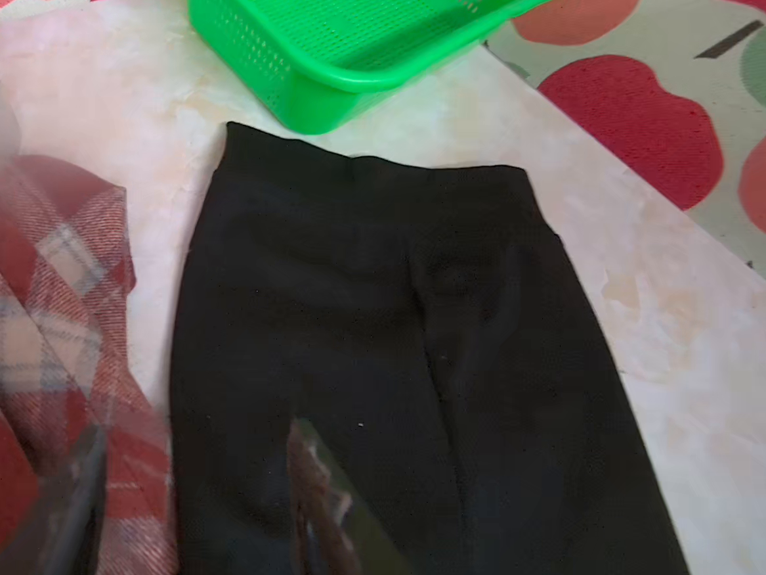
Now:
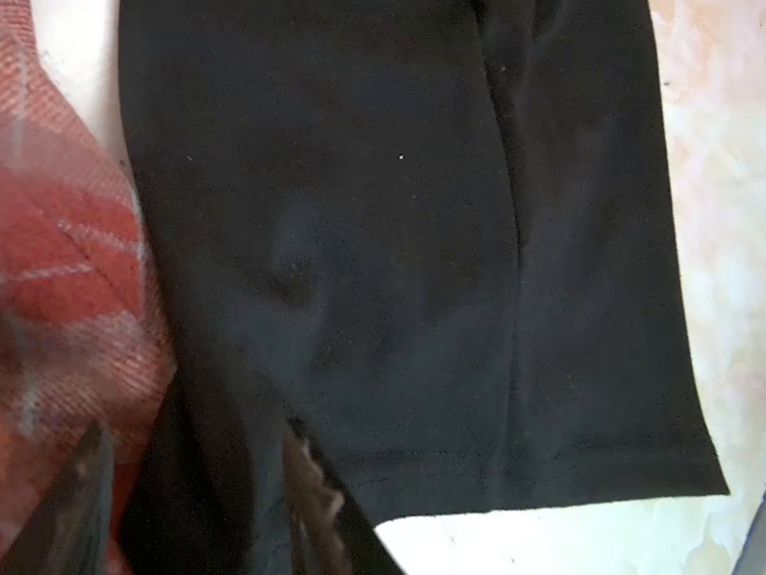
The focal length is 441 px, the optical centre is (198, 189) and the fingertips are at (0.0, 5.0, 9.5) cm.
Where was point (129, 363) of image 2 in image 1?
[153, 553]
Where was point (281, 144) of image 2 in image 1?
[269, 411]
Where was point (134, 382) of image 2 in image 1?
[155, 568]
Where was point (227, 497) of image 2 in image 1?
out of view
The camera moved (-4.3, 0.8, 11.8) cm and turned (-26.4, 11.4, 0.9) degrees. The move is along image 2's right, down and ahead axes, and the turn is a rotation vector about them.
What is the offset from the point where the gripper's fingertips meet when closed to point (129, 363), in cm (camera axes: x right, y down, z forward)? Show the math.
Match in image 1: (153, 553)
Lens distortion: small, but non-square pixels can throw off triangulation
Depth by eye ~ 11.2 cm
Right of the camera ~ -1.8 cm
Down from the camera ~ 4.1 cm
Offset = (right, down, depth) - fingertips = (-1.8, 4.1, 11.2) - (0.0, 5.0, 9.5) = (-1.8, -0.9, 1.7) cm
Between the fingers? no
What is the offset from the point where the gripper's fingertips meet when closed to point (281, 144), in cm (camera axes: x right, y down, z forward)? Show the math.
Match in image 1: (269, 411)
Lens distortion: small
Without the rotation = (269, 411) rotated by (26.4, -11.4, -0.9) degrees = (178, 189)
Parallax in x = 178 - 281 = -103 px
Pixels from centre = 178 - 198 = -20 px
Depth = (focal length * move right - pixels from centre * move ahead) / parallax = (441 * (-4.3) - (-20) * 11.8) / (-103) = (-1896.3 - (-236)) / (-103) = -1660.3 / (-103) = 16.1 cm
Right of the camera = (x - centre x) * depth / focal length = (281 - 198) * 16.1 / 441 = 3.0 cm
Down from the camera = (y - centre y) * depth / focal length = (144 - 189) * 16.1 / 441 = -1.6 cm
Offset = (right, down, depth) - fingertips = (3.0, -1.6, 16.1) - (0.0, 5.0, 9.5) = (3.0, -6.6, 6.6) cm
Between the fingers? no
